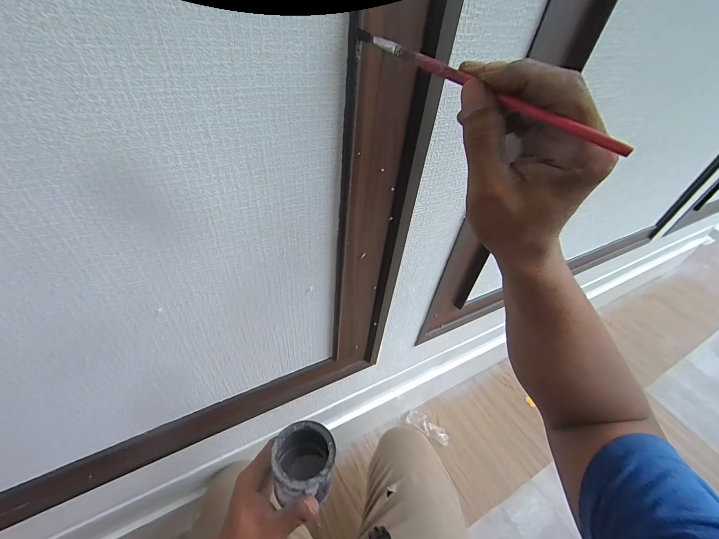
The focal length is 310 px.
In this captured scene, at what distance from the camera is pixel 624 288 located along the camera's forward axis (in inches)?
51.00

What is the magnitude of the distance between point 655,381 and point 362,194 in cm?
139.8

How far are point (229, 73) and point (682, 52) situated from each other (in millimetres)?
986

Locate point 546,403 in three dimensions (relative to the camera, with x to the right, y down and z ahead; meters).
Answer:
(0.198, 0.142, 0.326)

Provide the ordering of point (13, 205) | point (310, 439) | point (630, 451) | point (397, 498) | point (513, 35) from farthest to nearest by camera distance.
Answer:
point (397, 498) → point (310, 439) → point (513, 35) → point (630, 451) → point (13, 205)

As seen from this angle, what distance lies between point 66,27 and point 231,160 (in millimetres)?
109

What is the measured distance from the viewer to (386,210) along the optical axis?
1.249 feet

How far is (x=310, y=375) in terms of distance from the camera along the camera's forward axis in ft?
1.818

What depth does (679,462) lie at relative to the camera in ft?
0.818

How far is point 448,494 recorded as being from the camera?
0.599m

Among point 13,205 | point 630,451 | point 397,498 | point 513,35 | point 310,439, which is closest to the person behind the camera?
point 13,205

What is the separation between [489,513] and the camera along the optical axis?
2.619ft

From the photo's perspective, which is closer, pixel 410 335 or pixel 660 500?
pixel 660 500

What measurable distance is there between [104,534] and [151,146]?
2.434 feet

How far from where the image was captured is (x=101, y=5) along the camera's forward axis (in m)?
0.168

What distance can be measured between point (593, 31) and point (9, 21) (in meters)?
0.483

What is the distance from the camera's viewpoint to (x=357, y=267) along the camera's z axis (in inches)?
16.60

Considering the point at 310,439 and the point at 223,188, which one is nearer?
the point at 223,188

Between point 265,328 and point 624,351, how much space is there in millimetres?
1416

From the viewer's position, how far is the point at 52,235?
0.226 metres

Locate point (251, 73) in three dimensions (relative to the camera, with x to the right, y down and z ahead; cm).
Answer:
(-7.7, -14.0, 22.0)

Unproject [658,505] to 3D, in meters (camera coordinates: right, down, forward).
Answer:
(0.212, 0.167, 0.218)
